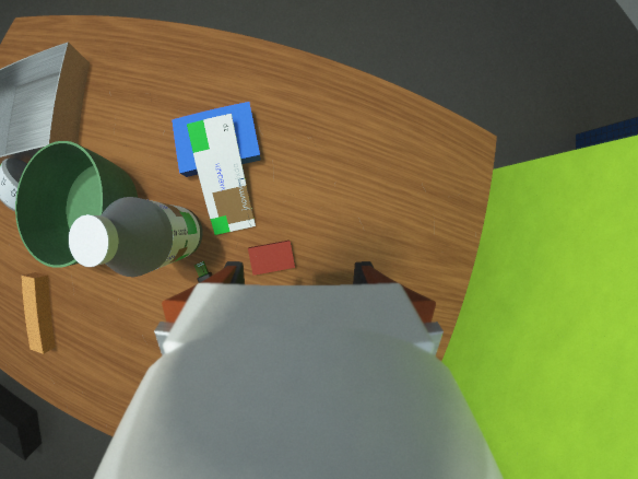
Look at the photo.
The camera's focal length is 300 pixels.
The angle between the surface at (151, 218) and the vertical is 24°.
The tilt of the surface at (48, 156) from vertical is 1°.
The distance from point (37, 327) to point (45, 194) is 183 millimeters.
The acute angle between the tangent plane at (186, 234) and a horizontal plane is 90°.
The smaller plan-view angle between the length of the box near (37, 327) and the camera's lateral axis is 87°.
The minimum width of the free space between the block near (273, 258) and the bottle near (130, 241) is 56 millimeters.
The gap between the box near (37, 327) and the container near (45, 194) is 72 millimeters.
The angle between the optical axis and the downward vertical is 10°.
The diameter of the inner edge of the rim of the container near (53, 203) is 123 millimeters.
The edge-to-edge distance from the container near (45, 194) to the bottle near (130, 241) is 21 millimeters.
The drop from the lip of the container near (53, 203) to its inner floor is 94 millimeters.
